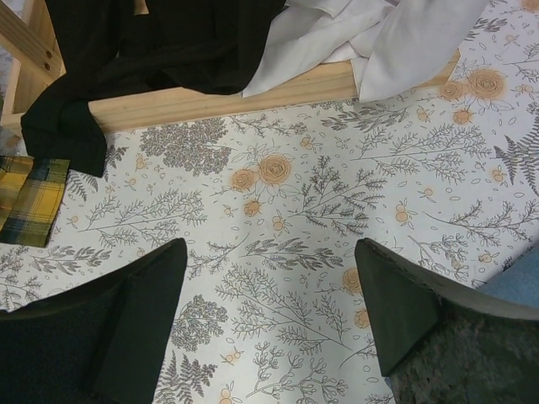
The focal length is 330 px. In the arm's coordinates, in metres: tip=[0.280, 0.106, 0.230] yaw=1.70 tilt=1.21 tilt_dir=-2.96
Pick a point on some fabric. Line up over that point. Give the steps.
Fabric: pixel (29, 222)
Going straight down, the gripper lands at: (302, 288)
Offset right in the image ≈ -0.342 m
Offset up in the image ≈ 0.083 m
Image right, in the arm's axes = (cos(yaw), sin(yaw)) = (cos(1.70), sin(1.70)) = (-0.129, 0.992)
Image up, in the arm's axes = (-sin(yaw), cos(yaw)) = (-0.992, -0.129)
Move = offset right × image right + offset up × image up = -0.342 × (-0.129, 0.992) + 0.083 × (-0.992, -0.129) = (-0.038, -0.350) m
New position = tip + move = (0.280, 0.106) + (-0.038, -0.350) = (0.242, -0.244) m
Distance to move = √((-0.038)² + (-0.350)²) = 0.352 m
Already lined up (within 0.02 m)? 0.352 ≥ 0.02, so no
